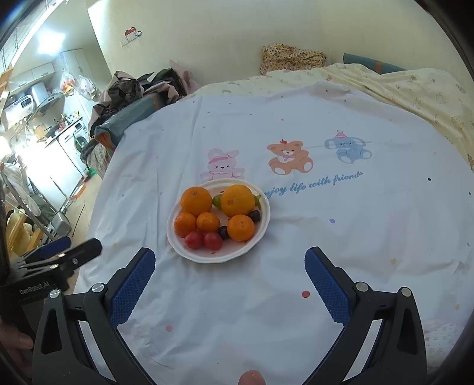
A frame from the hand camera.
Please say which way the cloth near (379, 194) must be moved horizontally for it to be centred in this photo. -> Left
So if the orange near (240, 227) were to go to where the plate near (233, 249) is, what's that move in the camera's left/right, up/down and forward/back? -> Left 0.5 inches, down 1.5 inches, forward 0.3 inches
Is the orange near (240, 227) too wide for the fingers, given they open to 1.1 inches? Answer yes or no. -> Yes
